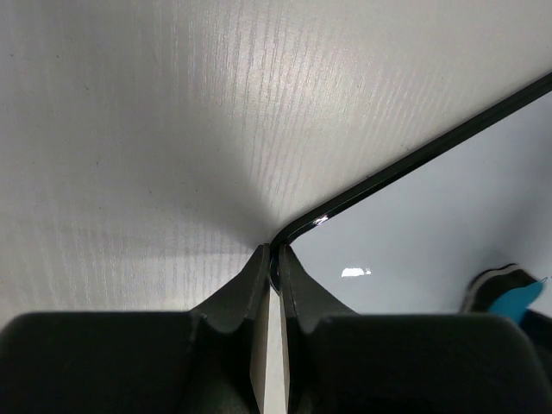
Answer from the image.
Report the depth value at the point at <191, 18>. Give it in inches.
I'd say 3.8 inches.
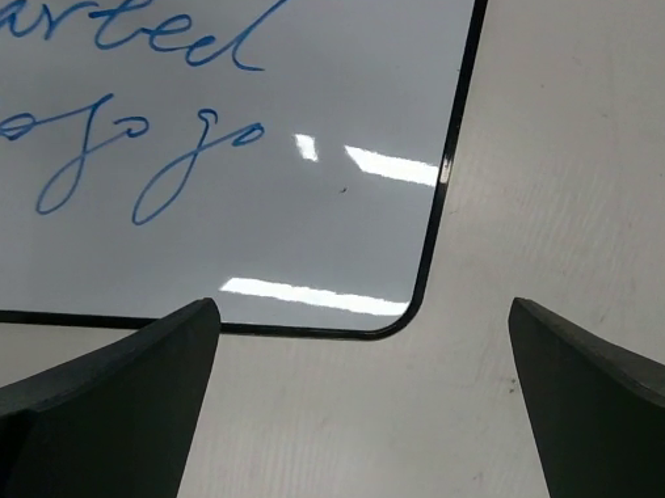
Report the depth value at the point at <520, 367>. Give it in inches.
I'd say 5.4 inches.
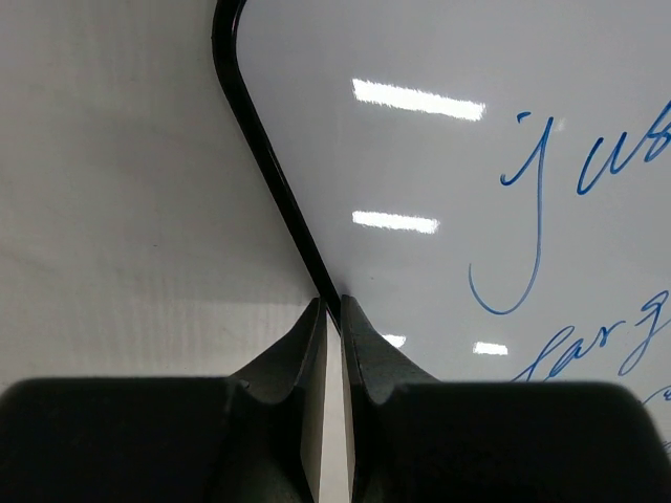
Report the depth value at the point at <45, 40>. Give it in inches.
I'd say 3.9 inches.
